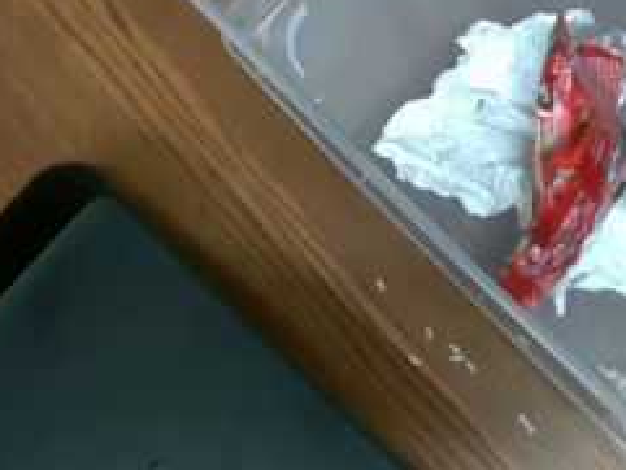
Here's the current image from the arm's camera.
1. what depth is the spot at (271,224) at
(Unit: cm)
Depth: 44.7 centimetres.
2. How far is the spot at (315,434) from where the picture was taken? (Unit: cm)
Somewhere near 42.2 centimetres.
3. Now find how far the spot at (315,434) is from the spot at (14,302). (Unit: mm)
That's roughly 174 millimetres.
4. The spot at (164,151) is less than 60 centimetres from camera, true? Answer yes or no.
yes
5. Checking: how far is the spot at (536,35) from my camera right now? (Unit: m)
It's roughly 0.407 metres from the lens.
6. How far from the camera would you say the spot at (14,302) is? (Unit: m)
Approximately 0.466 metres.
